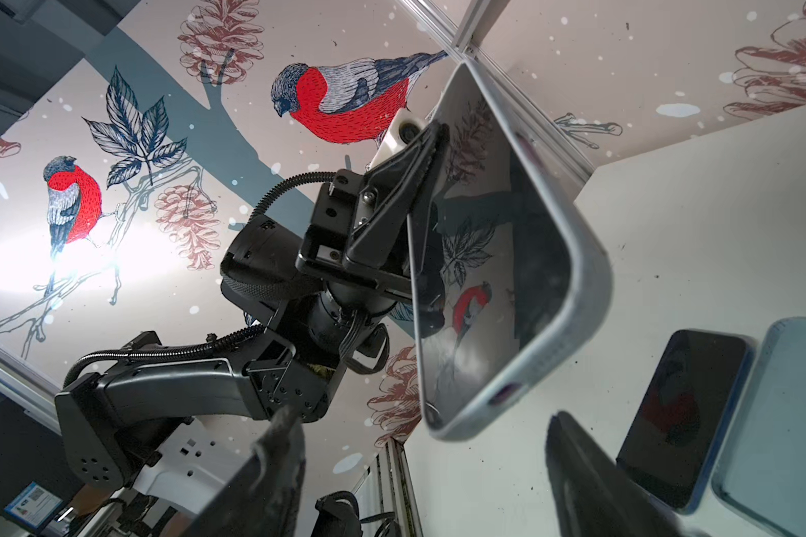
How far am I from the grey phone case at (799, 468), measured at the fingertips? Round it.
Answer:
12 inches
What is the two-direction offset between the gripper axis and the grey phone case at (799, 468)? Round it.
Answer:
right: 10 inches; down: 6 inches
